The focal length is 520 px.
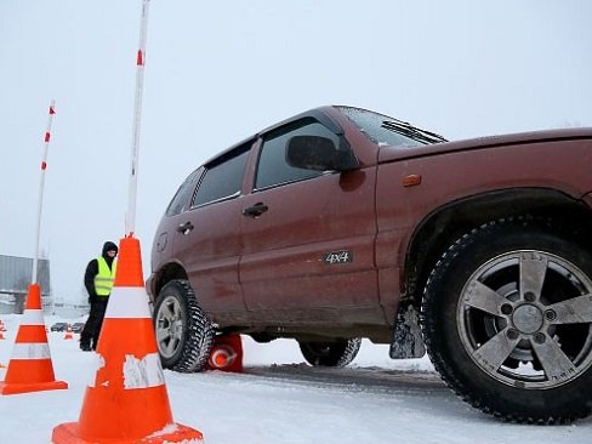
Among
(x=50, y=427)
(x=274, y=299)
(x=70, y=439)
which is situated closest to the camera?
(x=70, y=439)

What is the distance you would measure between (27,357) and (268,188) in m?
1.92

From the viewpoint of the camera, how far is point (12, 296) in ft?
233

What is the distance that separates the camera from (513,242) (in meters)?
2.31

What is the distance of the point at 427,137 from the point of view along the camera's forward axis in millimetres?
3773

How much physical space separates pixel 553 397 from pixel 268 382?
2115 millimetres

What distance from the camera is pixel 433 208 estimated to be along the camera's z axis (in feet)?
8.38

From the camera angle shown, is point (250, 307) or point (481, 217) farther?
point (250, 307)

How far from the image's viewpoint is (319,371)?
513 centimetres

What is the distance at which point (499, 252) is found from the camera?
7.66 ft

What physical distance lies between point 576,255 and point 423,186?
29.4 inches

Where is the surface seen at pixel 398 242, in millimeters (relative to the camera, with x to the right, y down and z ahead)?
(524, 102, 2668)

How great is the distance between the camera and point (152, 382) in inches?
70.8

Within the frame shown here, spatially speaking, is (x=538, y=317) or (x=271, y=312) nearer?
(x=538, y=317)

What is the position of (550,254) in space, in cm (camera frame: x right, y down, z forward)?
(109, 14, 225)

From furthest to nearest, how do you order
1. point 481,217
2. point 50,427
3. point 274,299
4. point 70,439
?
point 274,299
point 481,217
point 50,427
point 70,439

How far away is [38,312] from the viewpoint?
11.3 ft

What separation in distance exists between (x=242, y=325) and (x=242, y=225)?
2.63ft

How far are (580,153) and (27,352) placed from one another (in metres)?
3.30

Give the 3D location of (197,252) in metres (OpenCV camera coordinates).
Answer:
(-0.81, 0.25, 4.20)

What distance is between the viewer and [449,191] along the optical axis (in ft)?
8.25

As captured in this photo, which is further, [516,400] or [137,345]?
[516,400]

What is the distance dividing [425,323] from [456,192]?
0.64m
